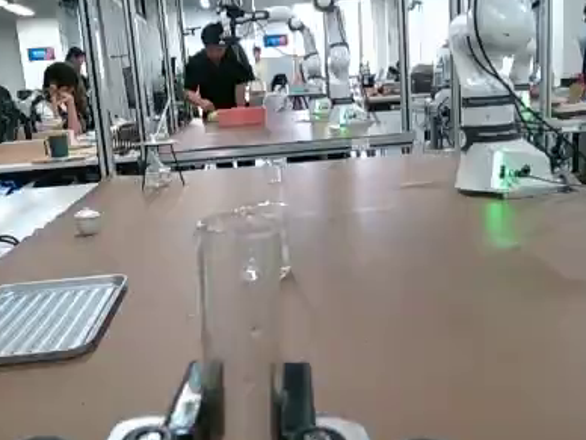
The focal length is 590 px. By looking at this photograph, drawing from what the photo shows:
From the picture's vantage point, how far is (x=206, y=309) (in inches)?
5.24

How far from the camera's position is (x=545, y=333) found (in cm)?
61.2

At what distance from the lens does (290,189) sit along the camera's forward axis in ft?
4.833

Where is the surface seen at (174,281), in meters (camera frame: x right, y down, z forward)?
(-0.173, 0.090, 0.854)

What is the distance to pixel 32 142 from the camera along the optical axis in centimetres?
265.2

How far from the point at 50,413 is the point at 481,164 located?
1017mm

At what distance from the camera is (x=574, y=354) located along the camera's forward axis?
0.565 m

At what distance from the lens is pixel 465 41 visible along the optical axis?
4.083ft

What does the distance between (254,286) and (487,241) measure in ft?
2.849

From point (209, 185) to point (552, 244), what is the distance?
977mm

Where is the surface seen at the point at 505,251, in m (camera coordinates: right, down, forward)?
(0.317, 0.047, 0.881)

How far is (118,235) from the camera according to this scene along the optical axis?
1.144m

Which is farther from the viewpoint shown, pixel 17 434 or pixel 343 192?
pixel 343 192

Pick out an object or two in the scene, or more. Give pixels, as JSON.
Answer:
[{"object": "slim clear glass test tube", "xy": [243, 328]}]

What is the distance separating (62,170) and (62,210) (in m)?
1.130

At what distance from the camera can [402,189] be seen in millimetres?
1374

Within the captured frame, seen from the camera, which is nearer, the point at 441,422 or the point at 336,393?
the point at 441,422

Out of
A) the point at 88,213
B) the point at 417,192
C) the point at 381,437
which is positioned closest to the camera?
the point at 381,437
